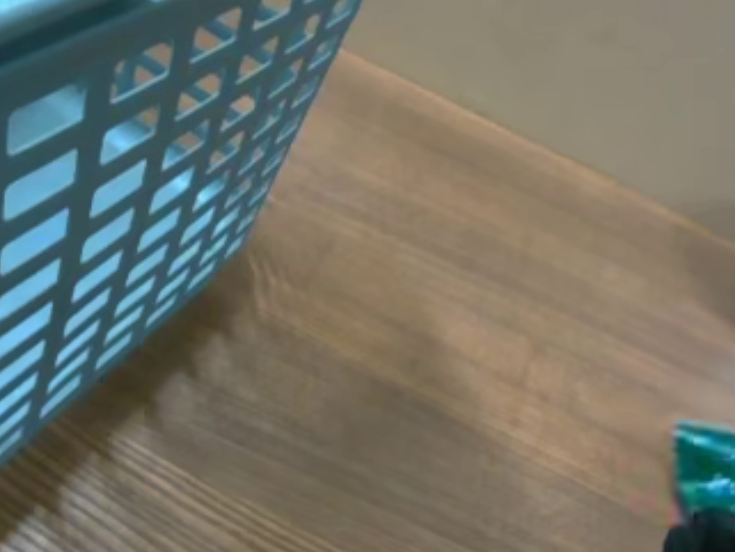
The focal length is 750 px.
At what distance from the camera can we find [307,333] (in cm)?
47.9

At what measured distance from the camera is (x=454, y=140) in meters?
0.709

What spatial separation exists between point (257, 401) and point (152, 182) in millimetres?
199

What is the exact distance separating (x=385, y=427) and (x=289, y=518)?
3.53 inches

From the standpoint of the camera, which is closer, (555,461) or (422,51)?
(555,461)

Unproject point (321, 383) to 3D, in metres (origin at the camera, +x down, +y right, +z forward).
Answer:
(0.066, -0.029, 0.455)

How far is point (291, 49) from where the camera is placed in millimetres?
297

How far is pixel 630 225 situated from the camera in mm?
712

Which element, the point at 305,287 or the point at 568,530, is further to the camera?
the point at 305,287

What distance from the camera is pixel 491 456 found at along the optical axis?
0.463m

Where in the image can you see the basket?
(53,214)

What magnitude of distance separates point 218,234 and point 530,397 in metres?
0.247

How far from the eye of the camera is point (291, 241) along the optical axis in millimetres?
534

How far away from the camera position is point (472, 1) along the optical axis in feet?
2.283

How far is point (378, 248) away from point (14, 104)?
0.416 m

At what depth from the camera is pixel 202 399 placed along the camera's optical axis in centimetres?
41.7

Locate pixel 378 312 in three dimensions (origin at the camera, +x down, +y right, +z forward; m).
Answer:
(0.025, 0.007, 0.515)

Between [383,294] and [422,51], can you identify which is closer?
[383,294]
